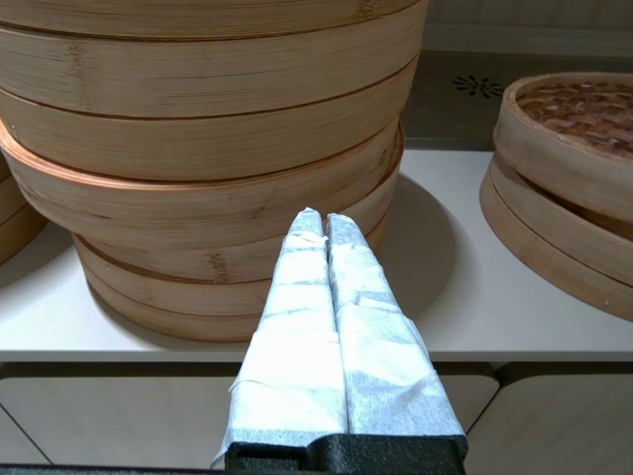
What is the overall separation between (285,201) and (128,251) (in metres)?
0.095

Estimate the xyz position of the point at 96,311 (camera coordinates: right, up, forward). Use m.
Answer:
(-0.156, -0.052, 0.293)

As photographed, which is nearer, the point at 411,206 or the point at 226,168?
the point at 226,168

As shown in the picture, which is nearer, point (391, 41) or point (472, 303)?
point (391, 41)

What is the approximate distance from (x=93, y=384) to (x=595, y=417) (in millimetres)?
398

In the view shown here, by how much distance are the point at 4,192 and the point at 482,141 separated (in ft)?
1.530

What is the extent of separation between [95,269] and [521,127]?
32.0 centimetres

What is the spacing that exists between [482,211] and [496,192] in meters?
0.027

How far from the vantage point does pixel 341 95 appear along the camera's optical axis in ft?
0.655

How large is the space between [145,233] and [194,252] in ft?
0.092

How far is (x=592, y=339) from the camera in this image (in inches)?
12.29

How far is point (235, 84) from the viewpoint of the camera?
0.173m

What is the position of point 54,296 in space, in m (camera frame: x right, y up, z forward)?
(-0.192, -0.043, 0.299)

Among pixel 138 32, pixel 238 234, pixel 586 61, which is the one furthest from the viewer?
pixel 586 61

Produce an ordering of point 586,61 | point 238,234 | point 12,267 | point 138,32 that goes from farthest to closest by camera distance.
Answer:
point 586,61 → point 12,267 → point 238,234 → point 138,32

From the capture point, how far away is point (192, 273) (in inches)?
9.45

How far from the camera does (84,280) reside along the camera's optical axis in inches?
12.31

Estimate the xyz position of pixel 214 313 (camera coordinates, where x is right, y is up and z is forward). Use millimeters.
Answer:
(-64, -48, 266)

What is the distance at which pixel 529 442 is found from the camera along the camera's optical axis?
0.400 meters

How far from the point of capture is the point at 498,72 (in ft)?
2.083

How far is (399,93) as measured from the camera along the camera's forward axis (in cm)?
23.4

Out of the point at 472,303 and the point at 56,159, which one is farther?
the point at 472,303

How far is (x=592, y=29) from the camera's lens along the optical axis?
2.329 ft
